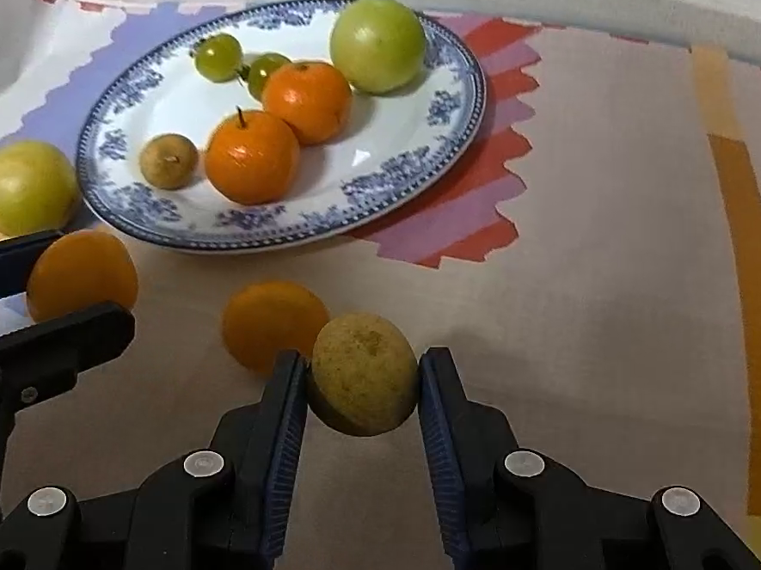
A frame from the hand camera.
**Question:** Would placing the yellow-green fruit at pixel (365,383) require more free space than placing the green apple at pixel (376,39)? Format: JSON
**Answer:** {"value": "no"}

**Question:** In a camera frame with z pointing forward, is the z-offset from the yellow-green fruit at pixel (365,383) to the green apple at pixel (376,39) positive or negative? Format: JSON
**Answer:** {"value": "positive"}

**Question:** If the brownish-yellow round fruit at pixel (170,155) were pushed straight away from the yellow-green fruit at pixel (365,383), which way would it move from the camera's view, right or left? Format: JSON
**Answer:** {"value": "left"}

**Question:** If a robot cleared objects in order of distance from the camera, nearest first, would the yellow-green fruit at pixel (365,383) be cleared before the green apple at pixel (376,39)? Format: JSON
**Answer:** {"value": "yes"}

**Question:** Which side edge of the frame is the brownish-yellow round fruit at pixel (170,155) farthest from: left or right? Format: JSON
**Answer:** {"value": "right"}

